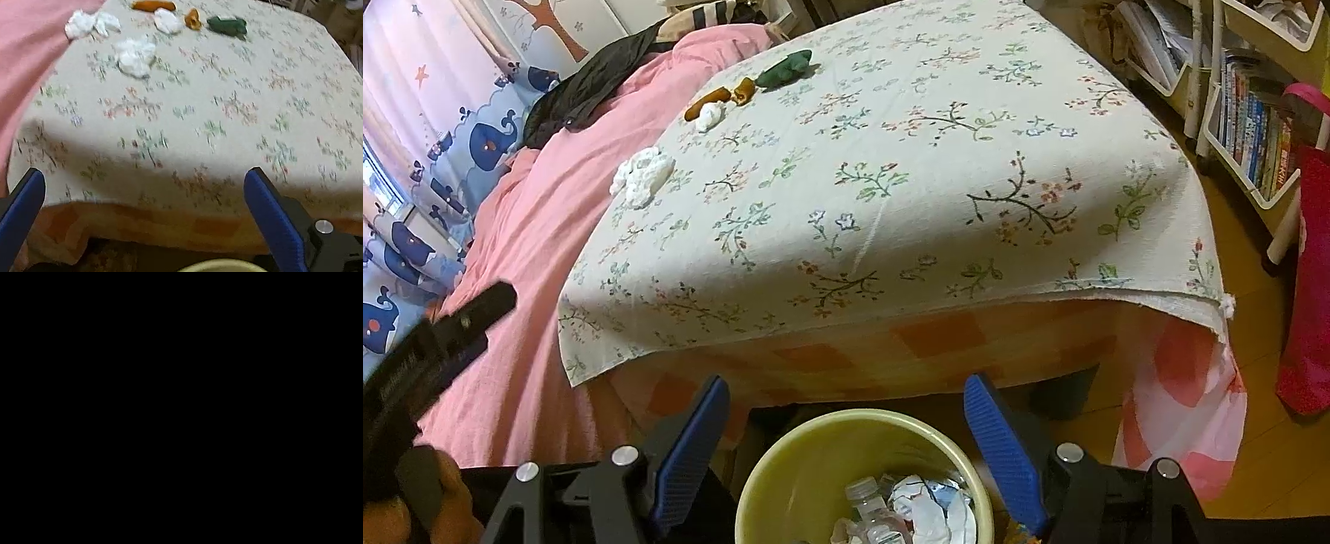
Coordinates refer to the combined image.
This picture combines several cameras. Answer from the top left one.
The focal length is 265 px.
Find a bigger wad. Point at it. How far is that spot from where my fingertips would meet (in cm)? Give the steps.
Where the fingertips would meet: pixel (142, 167), depth ≈ 13.1 cm
Bigger wad: pixel (135, 56), depth ≈ 29.2 cm
Forward = object depth − fingertip depth = 29.2 − 13.1 = 16.1 cm
Right of the fingertips ≈ -0.8 cm
Down from the fingertips ≈ -8.2 cm
Total distance = √(forward² + right² + down²) = √(16.1² + (-0.8)² + (-8.2)²) = 18.1 cm
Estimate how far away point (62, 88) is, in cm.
25.7
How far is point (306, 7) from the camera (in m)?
1.154
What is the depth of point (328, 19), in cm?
93.8
